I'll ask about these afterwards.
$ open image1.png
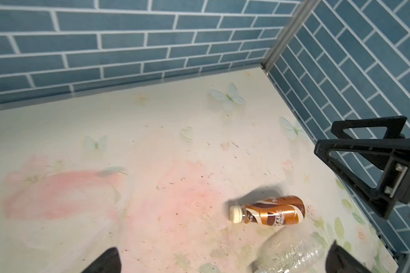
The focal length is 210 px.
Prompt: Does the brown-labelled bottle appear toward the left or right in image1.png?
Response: Right

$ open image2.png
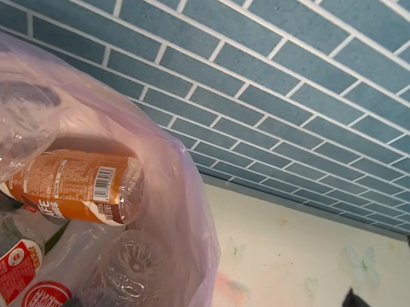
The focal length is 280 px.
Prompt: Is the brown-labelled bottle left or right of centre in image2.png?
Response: Left

